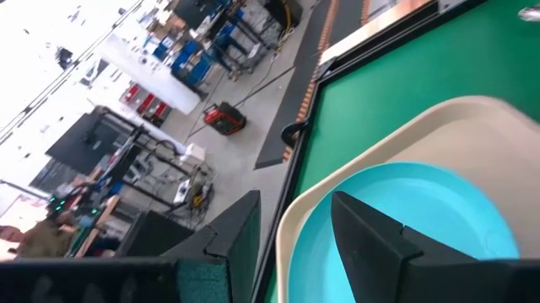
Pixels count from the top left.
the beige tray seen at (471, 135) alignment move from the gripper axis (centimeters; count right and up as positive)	(23, -3)
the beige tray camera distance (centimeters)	32
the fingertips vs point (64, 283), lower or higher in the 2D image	higher
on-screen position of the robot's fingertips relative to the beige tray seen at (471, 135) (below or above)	below
